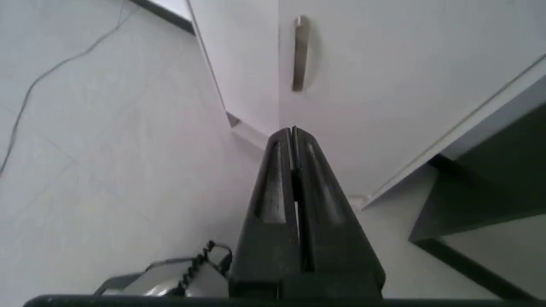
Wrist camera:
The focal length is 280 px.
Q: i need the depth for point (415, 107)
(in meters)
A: ~0.420 m.
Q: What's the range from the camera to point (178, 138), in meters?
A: ~1.120 m.
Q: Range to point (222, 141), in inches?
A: ~43.0 in.
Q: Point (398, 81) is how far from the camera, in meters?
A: ~0.397 m.
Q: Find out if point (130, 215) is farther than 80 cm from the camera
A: Yep.
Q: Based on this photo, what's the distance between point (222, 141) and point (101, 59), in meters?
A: ~0.776 m.
